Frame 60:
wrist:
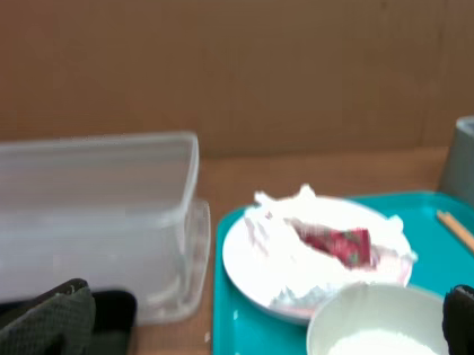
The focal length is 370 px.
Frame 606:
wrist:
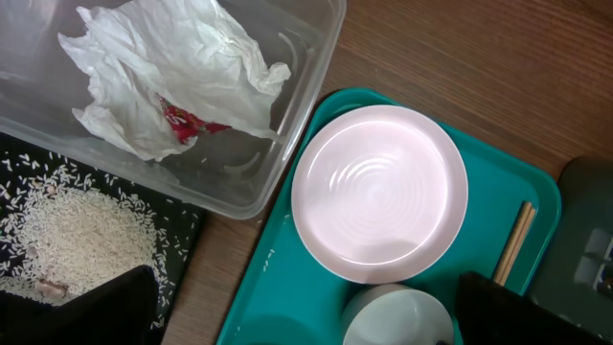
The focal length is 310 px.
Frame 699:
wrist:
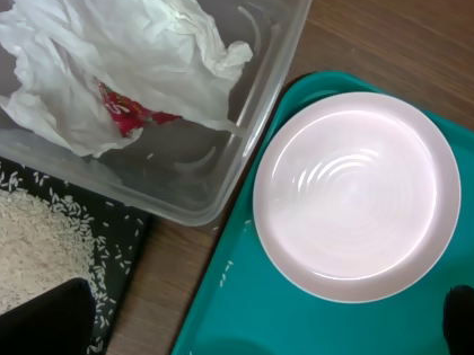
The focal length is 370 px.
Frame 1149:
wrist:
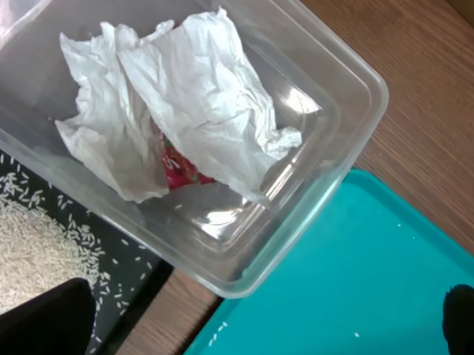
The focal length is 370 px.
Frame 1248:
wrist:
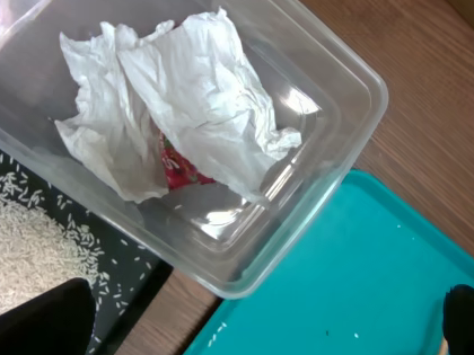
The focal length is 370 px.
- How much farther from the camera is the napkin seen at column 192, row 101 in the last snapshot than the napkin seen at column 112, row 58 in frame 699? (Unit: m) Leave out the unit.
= 0.048
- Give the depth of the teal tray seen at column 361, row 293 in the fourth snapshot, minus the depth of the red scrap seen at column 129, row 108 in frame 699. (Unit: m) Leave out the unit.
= 0.106
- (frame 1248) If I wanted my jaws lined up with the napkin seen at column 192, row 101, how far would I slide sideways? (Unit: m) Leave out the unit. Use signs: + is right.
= -0.064
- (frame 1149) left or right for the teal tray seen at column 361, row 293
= right
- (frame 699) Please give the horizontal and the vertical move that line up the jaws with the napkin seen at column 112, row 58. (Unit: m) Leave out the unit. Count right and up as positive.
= (-0.109, 0.032)
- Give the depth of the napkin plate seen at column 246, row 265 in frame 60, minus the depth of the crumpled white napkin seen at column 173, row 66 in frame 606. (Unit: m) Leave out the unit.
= 0.099
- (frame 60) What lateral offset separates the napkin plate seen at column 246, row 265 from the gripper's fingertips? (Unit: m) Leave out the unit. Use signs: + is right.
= -0.025
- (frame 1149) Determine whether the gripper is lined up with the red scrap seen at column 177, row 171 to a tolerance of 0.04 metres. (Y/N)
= N.
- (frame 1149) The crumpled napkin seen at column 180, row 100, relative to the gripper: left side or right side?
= left
